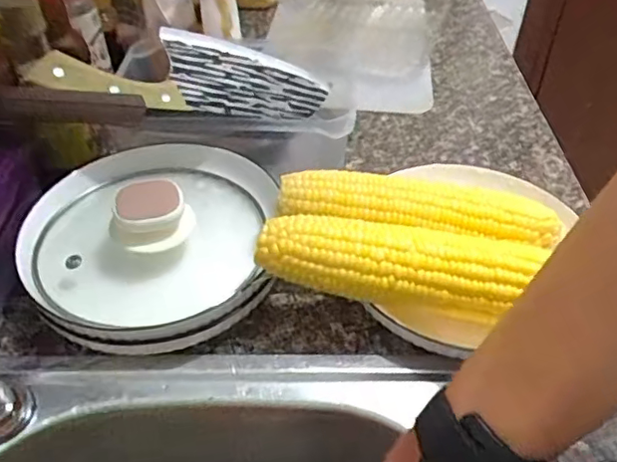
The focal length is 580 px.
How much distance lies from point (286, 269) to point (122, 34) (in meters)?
0.46

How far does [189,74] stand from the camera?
1.624 ft

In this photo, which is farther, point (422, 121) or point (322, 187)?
point (422, 121)

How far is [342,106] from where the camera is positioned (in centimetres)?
59.7

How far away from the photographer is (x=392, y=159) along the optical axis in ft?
1.78

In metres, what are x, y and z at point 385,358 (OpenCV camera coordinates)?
(0.050, 0.083, 0.373)

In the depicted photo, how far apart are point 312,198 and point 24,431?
22.7 cm

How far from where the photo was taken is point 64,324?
36.2 centimetres

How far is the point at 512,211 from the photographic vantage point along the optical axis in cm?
39.7

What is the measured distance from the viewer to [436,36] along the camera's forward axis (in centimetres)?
72.0

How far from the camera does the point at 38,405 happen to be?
1.174 feet

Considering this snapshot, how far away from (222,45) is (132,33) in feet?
0.68

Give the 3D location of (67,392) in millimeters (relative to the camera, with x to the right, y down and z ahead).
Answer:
(-152, 102, 362)

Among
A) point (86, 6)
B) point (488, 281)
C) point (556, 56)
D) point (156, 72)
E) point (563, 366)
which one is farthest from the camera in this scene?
point (556, 56)

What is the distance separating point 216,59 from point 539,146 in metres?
0.32

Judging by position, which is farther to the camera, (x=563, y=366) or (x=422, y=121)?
(x=422, y=121)

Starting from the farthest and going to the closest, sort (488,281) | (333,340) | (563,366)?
(333,340), (488,281), (563,366)

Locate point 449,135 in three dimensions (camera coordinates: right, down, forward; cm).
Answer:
(13.9, -9.4, 57.0)

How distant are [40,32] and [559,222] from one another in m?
0.41

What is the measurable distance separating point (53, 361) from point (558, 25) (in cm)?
142.4

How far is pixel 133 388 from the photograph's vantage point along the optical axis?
363mm

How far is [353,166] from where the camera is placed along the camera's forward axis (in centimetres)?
54.1
